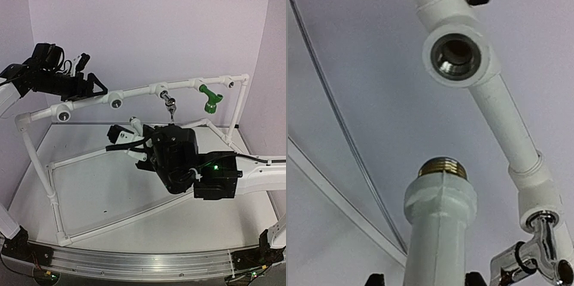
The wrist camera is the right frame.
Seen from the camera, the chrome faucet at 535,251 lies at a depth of twenty centimetres.
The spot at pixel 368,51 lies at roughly sixty-eight centimetres from the camera.
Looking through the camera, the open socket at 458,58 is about sixteen centimetres away.
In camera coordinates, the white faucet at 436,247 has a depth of nine centimetres.
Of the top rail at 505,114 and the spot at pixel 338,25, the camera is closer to the top rail at 505,114.
